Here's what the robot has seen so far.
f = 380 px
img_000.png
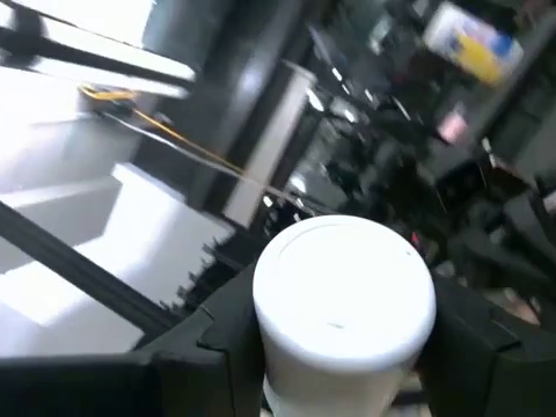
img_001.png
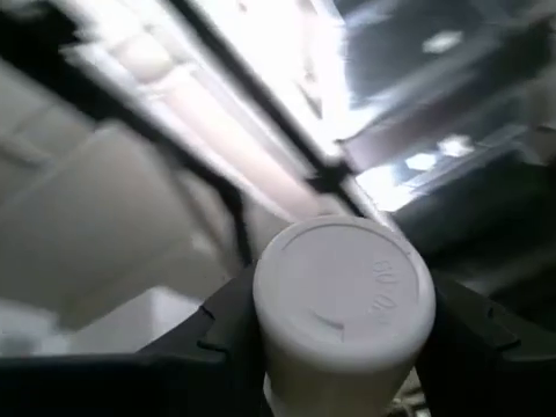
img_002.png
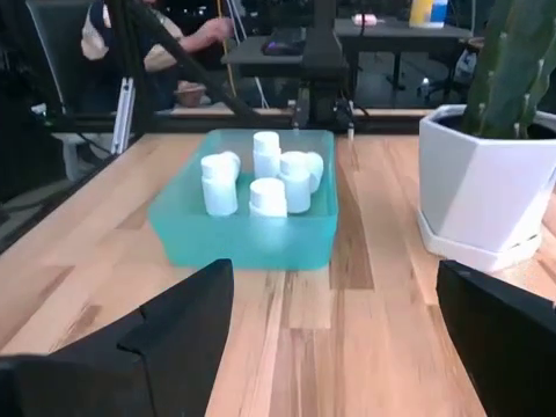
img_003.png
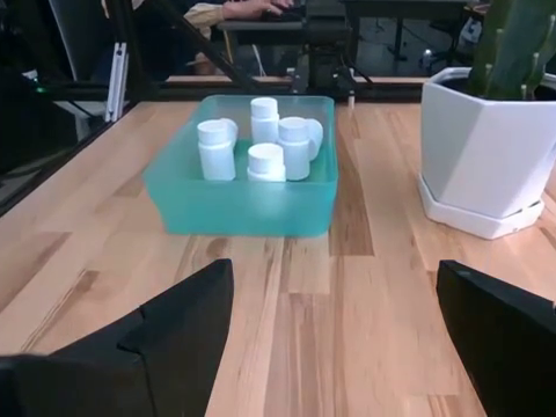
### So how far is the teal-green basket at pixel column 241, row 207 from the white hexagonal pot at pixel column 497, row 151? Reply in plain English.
Roughly 0.8 feet.

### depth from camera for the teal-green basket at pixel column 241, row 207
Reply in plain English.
It's about 1.2 feet away.

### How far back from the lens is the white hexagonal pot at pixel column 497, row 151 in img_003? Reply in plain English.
That's 1.0 feet.

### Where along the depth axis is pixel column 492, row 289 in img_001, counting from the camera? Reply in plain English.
It's 10.9 feet away.

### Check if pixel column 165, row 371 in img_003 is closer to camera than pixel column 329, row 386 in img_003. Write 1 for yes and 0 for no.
1

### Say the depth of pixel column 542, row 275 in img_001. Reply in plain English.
Around 10.6 feet.

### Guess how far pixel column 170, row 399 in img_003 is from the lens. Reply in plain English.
I'd say 0.2 feet.

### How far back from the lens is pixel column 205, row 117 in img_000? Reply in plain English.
Pixel column 205, row 117 in img_000 sits about 12.4 feet away.

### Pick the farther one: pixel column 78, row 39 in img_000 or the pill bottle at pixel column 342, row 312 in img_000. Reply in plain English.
Farther: pixel column 78, row 39 in img_000

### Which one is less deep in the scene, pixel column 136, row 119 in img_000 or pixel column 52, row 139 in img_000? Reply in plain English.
It's pixel column 52, row 139 in img_000.

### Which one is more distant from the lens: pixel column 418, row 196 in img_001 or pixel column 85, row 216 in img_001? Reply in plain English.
Pixel column 418, row 196 in img_001 is further away.

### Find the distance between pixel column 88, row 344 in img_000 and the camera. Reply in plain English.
That's 10.1 feet.

